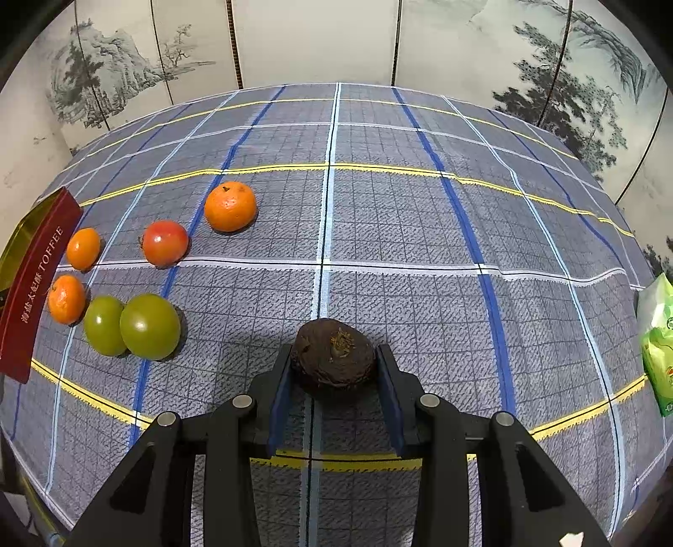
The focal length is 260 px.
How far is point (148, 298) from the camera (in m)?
0.11
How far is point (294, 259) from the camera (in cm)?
16.0
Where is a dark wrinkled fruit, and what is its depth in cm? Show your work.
Pixel: (332, 356)
Opposite edges: (291, 357), (374, 357)
Apparent span = 374 - 291 = 83 px
Real span ≈ 3.5 cm
Depth = focal length * real span / apparent span = 260 * 3.5 / 83 = 11.0 cm
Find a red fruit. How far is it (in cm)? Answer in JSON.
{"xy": [164, 242], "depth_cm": 14.1}
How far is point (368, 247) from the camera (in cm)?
16.5
